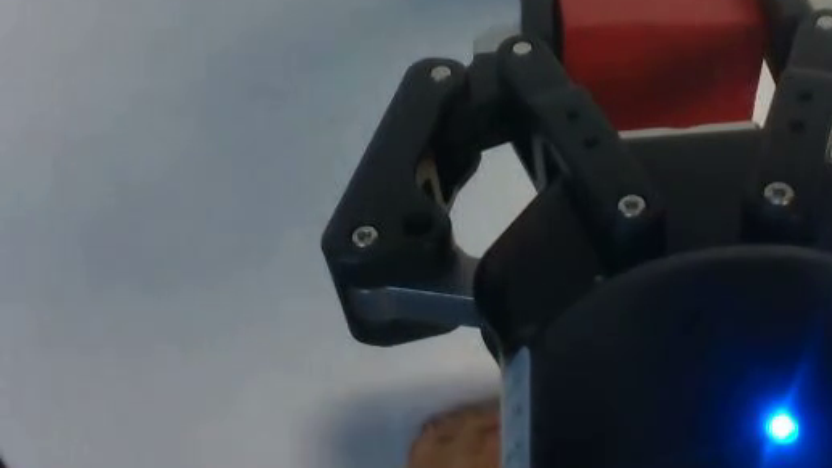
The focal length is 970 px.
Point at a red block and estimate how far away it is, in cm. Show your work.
Location: (663, 31)
Edges: (564, 31), (762, 20)
Span in pixels = sqrt((762 - 564)^2 + (31 - 20)^2) = 198 px
Real span ≈ 4.1 cm
Distance = focal length * real span / span in pixels = 970 * 4.1 / 198 = 20.1 cm
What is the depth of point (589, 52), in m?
0.20
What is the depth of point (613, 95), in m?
0.21
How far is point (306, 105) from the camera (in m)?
0.35
